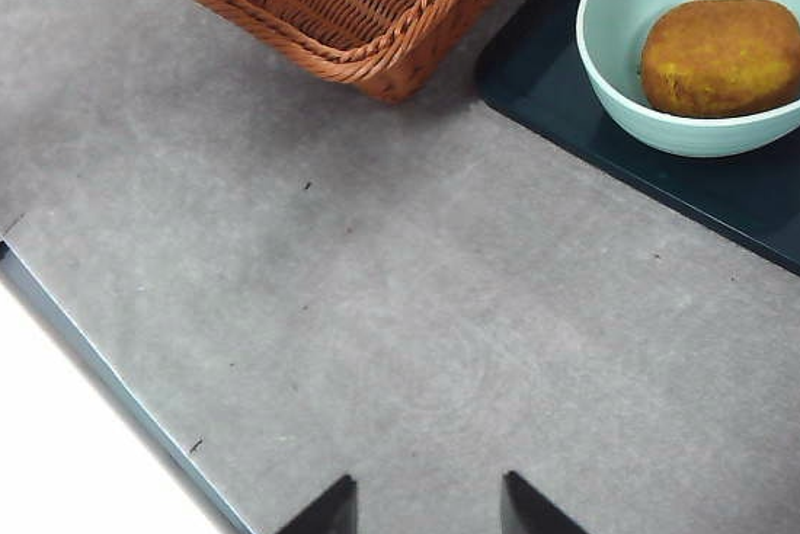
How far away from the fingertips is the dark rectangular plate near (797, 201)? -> Right now, the dark rectangular plate near (797, 201) is 25.9 centimeters from the gripper tips.
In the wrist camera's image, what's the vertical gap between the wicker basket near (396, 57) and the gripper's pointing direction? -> In the tool frame, the up-or-down offset from the tool line to the wicker basket near (396, 57) is 8.4 centimeters up.
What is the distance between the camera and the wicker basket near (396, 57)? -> The camera's distance to the wicker basket near (396, 57) comes out to 31.8 centimeters.
